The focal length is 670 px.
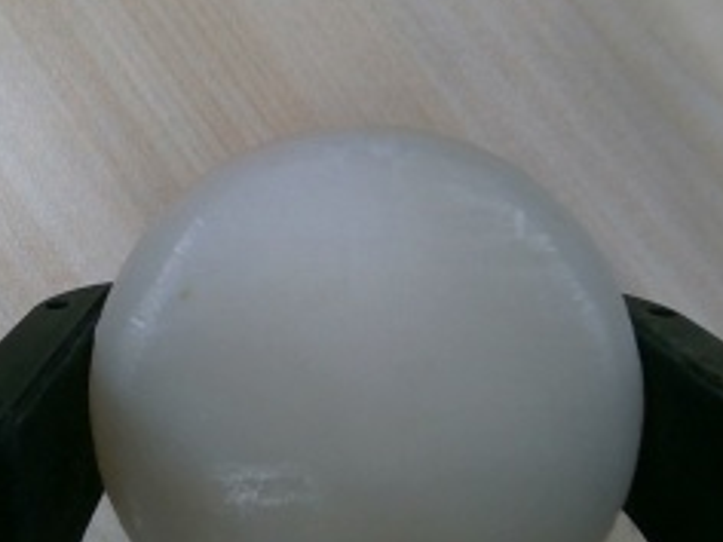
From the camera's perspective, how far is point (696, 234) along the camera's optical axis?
14.0 centimetres

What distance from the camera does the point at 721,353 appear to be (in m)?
0.08

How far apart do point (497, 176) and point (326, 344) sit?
2.7 cm

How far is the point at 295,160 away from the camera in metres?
0.07

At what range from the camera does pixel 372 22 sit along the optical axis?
13.2 centimetres

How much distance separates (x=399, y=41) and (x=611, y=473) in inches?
3.49

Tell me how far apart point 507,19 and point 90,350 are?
3.99 inches

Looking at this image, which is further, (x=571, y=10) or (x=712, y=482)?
(x=571, y=10)

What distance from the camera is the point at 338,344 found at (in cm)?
7.2

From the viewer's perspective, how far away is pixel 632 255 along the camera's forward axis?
0.14 metres

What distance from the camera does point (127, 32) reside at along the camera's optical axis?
12.8 cm

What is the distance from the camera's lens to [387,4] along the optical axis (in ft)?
0.43

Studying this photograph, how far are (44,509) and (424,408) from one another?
0.04m

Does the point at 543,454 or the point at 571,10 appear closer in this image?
the point at 543,454

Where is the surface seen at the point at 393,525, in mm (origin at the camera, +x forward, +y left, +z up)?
(74, -3, -28)

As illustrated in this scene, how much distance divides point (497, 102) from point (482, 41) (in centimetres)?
1.2

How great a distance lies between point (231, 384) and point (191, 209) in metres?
0.02

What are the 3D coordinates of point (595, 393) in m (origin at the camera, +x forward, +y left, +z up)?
(0.078, -0.026, -0.014)

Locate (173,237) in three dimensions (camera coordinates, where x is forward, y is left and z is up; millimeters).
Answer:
(72, 21, 4)

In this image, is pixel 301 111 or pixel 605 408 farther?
pixel 301 111

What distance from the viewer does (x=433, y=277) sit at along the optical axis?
73 mm
